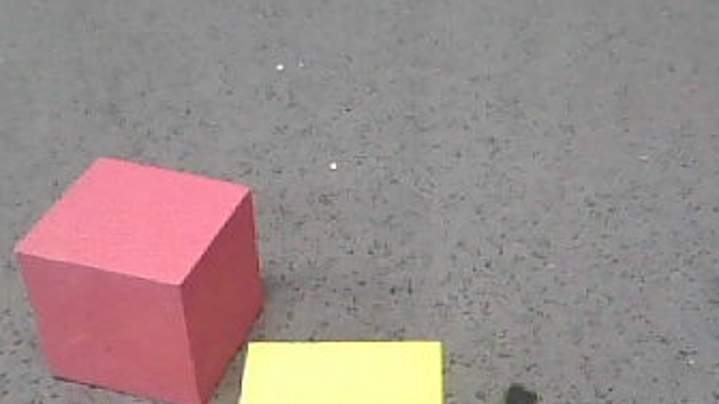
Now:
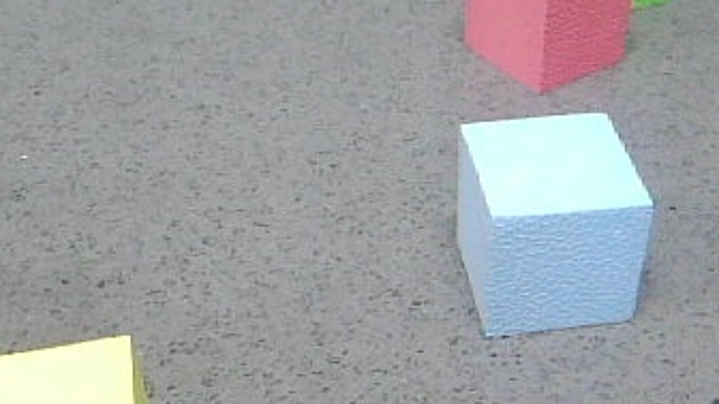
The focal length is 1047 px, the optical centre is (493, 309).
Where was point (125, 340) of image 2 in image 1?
[435, 346]
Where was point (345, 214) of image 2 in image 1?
[619, 258]
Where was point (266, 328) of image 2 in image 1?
[538, 354]
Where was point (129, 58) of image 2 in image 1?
[430, 87]
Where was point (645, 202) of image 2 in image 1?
out of view
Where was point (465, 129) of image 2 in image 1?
out of view
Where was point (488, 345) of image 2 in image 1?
out of view
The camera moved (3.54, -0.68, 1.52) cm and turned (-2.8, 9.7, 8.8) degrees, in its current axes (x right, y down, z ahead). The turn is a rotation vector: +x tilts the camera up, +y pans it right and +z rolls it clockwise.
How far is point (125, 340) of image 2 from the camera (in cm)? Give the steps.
Same point in image 1: (435, 346)
Lens distortion: small
Corrected for the turn = (435, 346) rotated by (2.8, -9.7, -8.8) degrees = (257, 318)
Parallax in x = 257 - 125 = 132 px
Pixels from centre = 257 - 493 = -236 px
Depth = (focal length * move right - pixels from centre * move ahead) / parallax = (1047 * 3.54 - (-236) * 1.52) / 132 = (3706.38 - (-358.72)) / 132 = 4065.1 / 132 = 30.8 cm
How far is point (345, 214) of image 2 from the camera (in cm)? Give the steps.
Same point in image 1: (619, 258)
Lens distortion: small
Corrected for the turn = (619, 258) rotated by (2.8, -9.7, -8.8) degrees = (429, 202)
Parallax in x = 429 - 345 = 84 px
Pixels from centre = 429 - 493 = -64 px
Depth = (focal length * move right - pixels from centre * move ahead) / parallax = (1047 * 3.54 - (-64) * 1.52) / 84 = (3706.38 - (-97.28)) / 84 = 3803.66 / 84 = 45.3 cm
